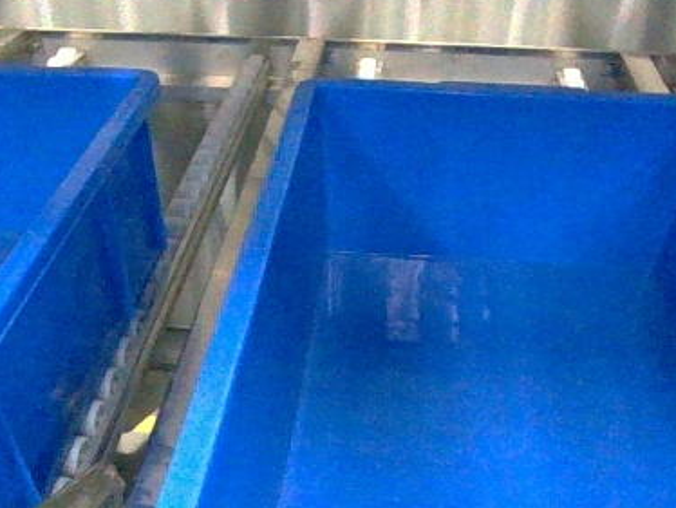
the empty blue bin located at [219, 429] depth from viewpoint: 0.328 meters
closest to lens, the surface at [277, 235] or the surface at [188, 237]: the surface at [277, 235]
the surface at [434, 322] depth (from camera): 0.641 meters
the surface at [277, 235] / the empty blue bin located at [219, 429] distance: 0.187 meters
